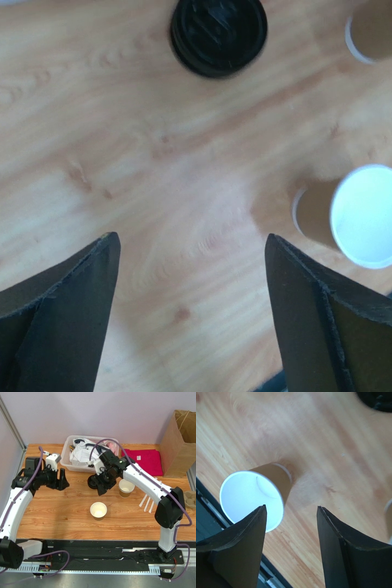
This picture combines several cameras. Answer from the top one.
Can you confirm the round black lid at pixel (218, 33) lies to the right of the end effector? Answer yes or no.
yes
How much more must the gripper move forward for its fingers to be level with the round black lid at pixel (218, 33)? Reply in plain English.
Only counting the approach direction, the round black lid at pixel (218, 33) is forward of the fingertip plane by 0.257 m.
